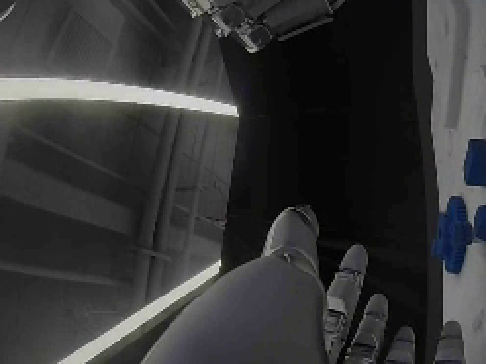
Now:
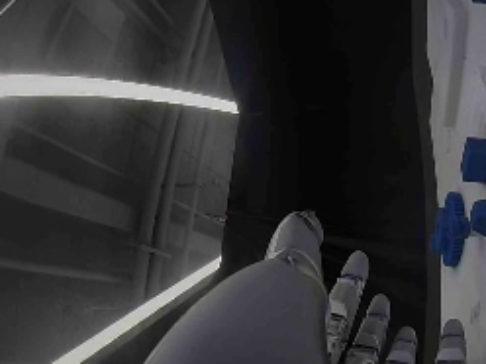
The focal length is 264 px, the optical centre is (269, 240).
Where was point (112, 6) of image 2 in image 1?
[113, 10]
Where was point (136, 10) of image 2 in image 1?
[136, 14]
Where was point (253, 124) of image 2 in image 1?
[254, 127]
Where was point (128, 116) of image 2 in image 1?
[128, 119]
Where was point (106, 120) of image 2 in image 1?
[107, 123]
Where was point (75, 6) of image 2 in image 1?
[75, 10]
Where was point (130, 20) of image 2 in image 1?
[130, 23]
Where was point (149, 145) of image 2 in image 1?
[150, 149]
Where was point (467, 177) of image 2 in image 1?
[470, 180]
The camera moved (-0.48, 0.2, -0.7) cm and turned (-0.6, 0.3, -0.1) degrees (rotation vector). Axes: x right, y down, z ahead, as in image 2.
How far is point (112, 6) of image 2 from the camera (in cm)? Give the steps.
Match in image 1: (113, 10)
Lens distortion: too large to triangulate
Estimated depth ~ 169.7 cm
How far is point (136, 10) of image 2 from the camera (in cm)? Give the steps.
Match in image 1: (136, 14)
Lens distortion: too large to triangulate
Estimated depth ~ 189.1 cm
